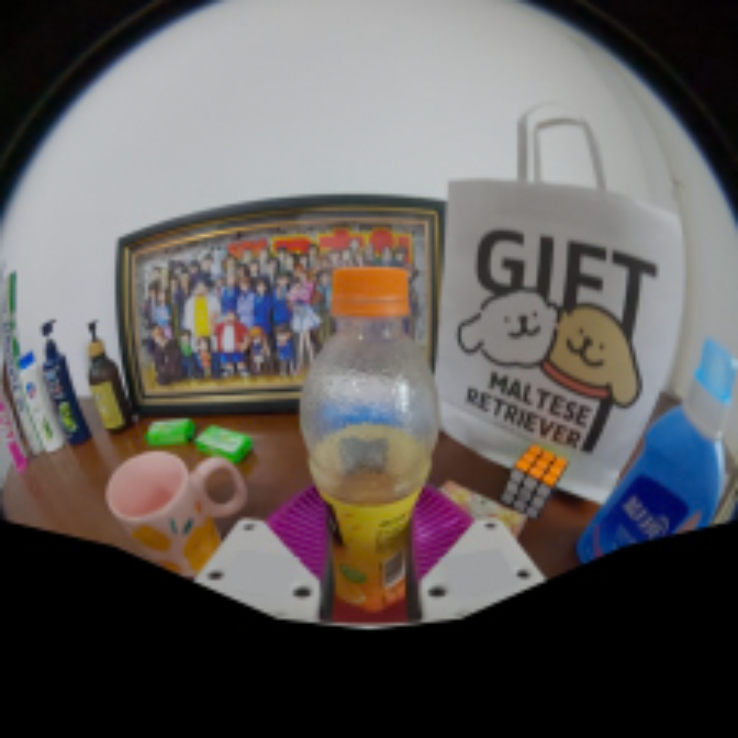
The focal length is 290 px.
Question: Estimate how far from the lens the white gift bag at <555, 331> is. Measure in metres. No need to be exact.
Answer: approx. 0.26 metres

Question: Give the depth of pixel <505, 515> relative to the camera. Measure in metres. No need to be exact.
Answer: approx. 0.24 metres

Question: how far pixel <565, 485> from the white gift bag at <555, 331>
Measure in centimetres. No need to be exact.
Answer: approx. 19 centimetres

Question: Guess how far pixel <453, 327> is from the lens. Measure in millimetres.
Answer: approx. 356 millimetres

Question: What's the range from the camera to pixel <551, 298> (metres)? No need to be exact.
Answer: approx. 0.25 metres

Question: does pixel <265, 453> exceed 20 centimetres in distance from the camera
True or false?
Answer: true

